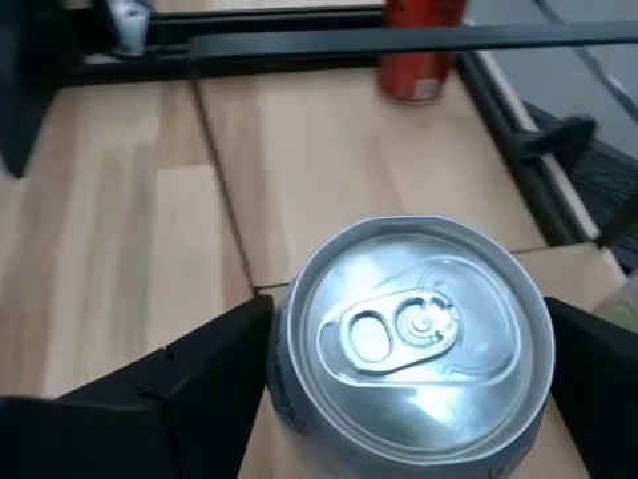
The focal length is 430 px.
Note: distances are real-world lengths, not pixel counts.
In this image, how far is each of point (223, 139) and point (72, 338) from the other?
0.178m

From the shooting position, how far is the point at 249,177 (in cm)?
33.1

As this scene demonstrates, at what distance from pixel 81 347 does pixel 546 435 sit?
0.824 feet

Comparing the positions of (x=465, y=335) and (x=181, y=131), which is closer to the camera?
(x=465, y=335)

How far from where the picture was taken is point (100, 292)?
0.281 metres

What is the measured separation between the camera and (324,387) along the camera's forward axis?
0.269ft

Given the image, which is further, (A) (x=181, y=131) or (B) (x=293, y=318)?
(A) (x=181, y=131)

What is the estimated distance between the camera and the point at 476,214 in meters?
0.310

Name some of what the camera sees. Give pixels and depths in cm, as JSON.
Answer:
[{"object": "can", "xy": [410, 342], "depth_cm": 8.5}]

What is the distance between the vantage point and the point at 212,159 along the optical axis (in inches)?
13.23

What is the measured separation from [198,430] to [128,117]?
1.152 ft

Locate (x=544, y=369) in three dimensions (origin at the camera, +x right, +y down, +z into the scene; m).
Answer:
(0.045, 0.026, 0.081)

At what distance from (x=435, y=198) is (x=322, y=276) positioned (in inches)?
9.58

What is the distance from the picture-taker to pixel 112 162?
1.116 ft

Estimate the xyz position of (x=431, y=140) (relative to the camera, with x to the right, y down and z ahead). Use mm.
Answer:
(94, -83, 354)

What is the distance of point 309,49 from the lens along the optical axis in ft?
0.383

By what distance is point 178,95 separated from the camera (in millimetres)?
384

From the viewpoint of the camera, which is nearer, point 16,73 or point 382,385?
point 382,385
